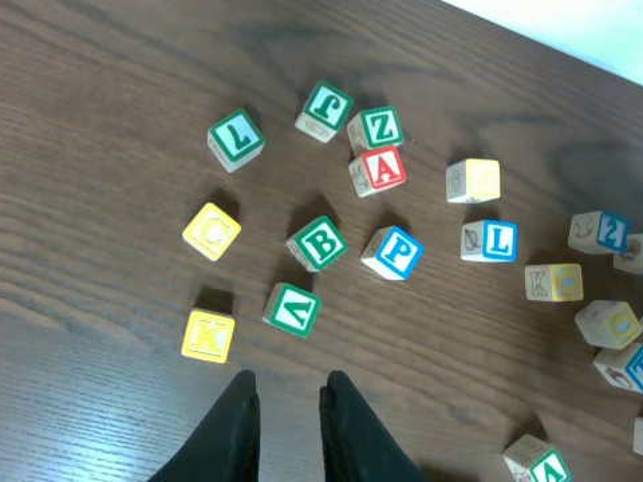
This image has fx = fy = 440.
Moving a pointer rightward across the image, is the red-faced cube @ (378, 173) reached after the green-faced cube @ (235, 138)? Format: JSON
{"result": "yes"}

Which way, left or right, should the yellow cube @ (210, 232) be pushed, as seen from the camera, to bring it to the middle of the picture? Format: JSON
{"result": "right"}

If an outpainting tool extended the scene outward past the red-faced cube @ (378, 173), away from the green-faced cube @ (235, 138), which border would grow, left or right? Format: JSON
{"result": "right"}

